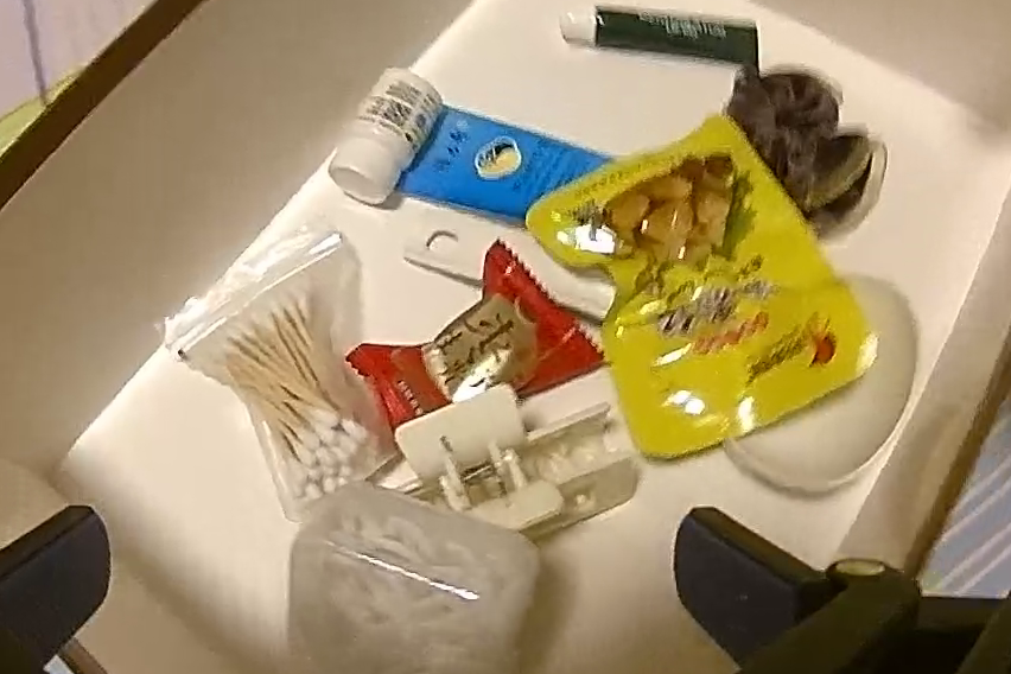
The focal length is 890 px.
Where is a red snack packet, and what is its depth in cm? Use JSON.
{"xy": [519, 341], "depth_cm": 27.3}
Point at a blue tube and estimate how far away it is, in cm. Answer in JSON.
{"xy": [479, 164], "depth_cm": 32.5}
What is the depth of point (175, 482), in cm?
30.5
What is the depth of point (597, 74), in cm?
34.7
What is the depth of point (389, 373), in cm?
27.4
